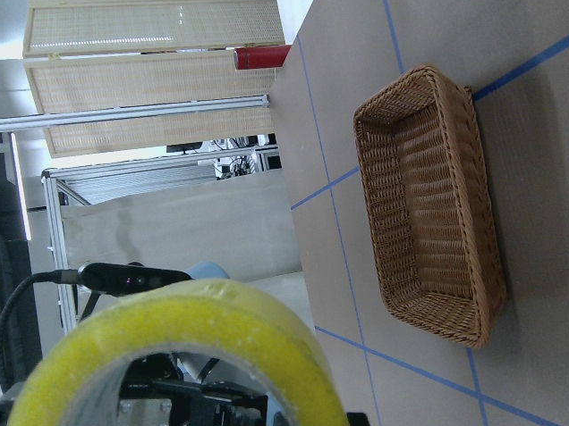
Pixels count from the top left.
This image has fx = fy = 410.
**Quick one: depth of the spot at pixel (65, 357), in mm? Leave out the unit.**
123

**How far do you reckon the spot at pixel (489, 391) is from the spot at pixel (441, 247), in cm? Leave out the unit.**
21.9

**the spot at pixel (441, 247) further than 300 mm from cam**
Yes

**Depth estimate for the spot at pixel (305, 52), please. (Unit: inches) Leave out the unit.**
42.8

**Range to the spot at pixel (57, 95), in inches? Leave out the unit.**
66.2

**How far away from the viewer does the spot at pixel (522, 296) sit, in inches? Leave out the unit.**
20.1

